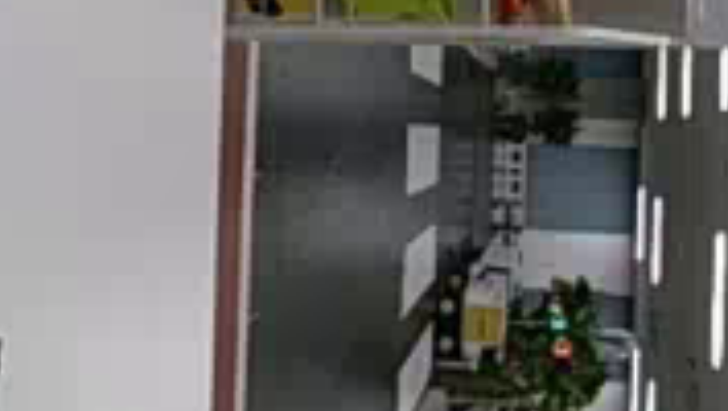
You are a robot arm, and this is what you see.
Q: From where this photo was taken, how far away is the spot at pixel x=372, y=117?
A: 5.33 m
Q: From where this photo was taken, how far away is the spot at pixel x=442, y=351?
A: 8.49 m
Q: From where this photo was taken, how far away is the spot at pixel x=2, y=63?
A: 0.36 m
